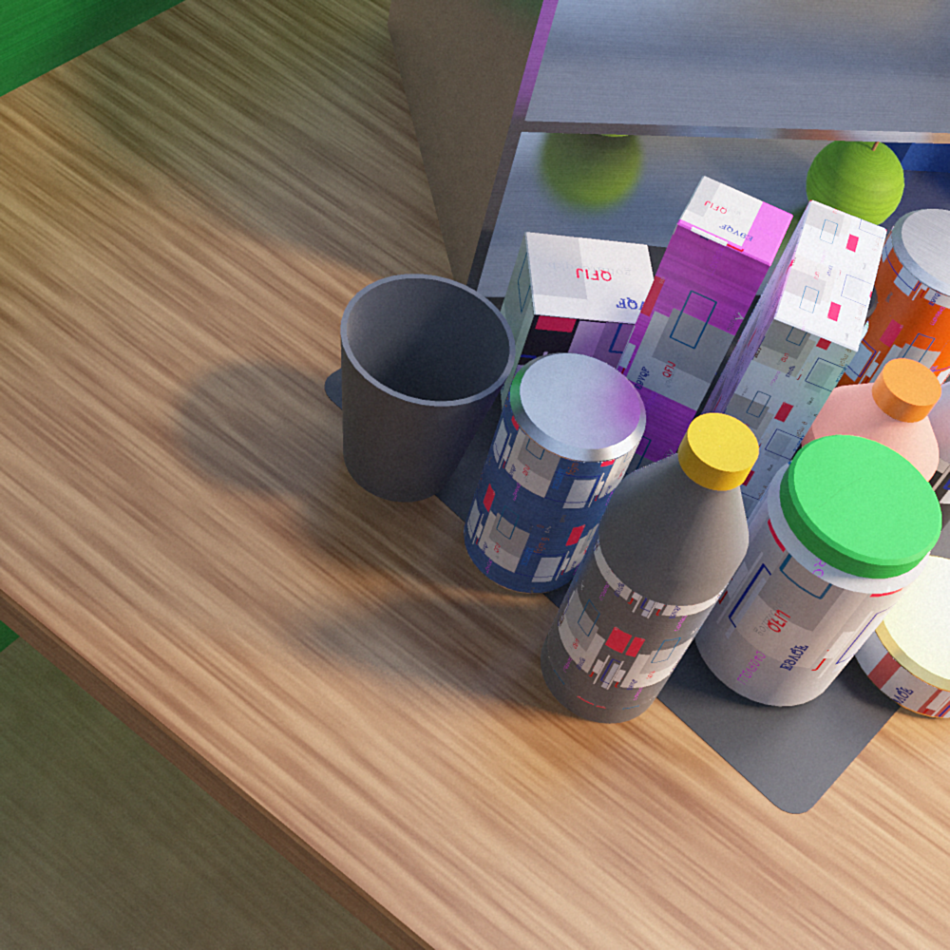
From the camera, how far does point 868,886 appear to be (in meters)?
0.662

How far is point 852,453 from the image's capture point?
0.644 m

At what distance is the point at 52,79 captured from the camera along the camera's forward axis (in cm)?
89.3

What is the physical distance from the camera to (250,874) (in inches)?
51.36

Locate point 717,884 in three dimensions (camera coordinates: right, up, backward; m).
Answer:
(0.113, -0.192, -0.647)

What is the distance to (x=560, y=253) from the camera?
76.6 centimetres

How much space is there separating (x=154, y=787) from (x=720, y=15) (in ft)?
2.931

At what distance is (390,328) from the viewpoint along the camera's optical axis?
0.729 m

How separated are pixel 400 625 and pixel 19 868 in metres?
0.739

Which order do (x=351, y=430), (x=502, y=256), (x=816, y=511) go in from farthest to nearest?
1. (x=502, y=256)
2. (x=351, y=430)
3. (x=816, y=511)

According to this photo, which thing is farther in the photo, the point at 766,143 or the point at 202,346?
the point at 766,143

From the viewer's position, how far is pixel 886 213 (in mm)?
918

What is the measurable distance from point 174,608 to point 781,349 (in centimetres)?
31.5

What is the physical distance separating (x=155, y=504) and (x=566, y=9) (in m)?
0.371

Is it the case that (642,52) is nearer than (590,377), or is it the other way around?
(590,377)

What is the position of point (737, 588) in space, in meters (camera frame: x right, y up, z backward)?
(0.127, -0.055, -0.671)

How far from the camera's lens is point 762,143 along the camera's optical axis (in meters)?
0.988
